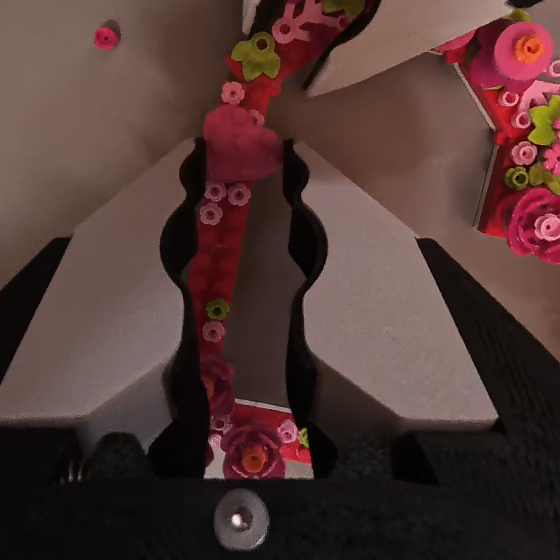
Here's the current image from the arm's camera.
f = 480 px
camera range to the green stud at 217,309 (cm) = 16.8
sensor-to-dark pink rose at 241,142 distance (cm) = 14.1
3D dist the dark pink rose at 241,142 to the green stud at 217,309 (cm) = 5.9
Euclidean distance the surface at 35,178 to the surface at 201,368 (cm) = 8.8
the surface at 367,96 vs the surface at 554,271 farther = surface at 554,271
